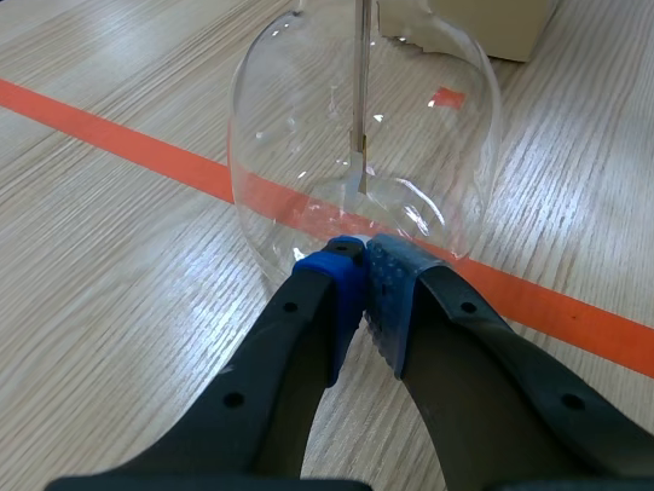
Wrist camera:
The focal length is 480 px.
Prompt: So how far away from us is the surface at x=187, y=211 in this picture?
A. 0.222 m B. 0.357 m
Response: A.

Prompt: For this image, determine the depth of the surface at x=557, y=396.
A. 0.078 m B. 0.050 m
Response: A.

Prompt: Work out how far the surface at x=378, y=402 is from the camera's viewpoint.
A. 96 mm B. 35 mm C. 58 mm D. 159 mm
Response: D.

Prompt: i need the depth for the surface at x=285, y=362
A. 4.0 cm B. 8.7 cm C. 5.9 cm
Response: B.

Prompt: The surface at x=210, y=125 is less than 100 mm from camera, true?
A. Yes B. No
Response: B.

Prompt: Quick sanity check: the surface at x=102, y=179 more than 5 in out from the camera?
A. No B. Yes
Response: B.

